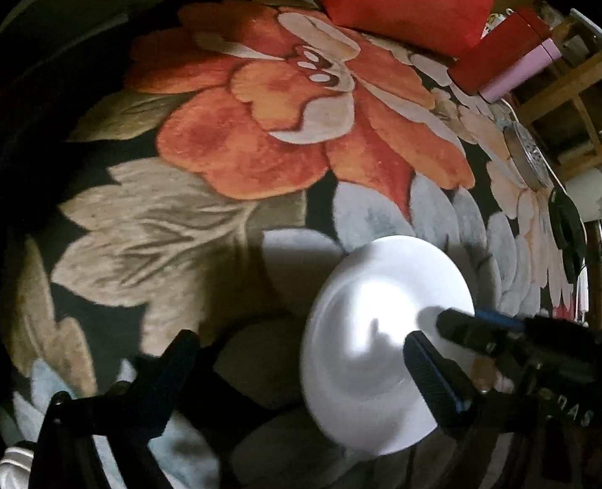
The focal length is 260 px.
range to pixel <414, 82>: 0.263 metres.
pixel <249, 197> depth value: 0.157 metres.
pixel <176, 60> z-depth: 0.164 metres.
